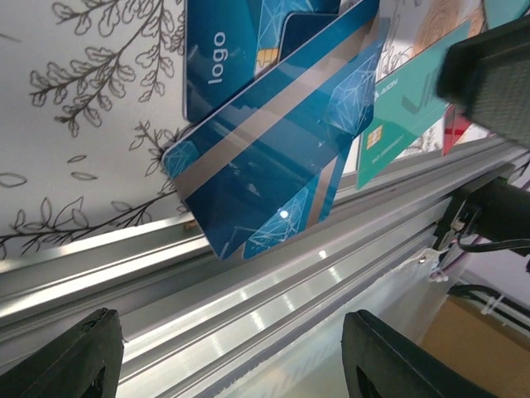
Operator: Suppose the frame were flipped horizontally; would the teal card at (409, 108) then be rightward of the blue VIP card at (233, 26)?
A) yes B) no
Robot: B
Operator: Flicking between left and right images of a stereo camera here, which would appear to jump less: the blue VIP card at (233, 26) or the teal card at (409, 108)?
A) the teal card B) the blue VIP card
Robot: A
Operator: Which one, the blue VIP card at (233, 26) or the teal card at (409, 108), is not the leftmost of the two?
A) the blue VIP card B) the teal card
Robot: B
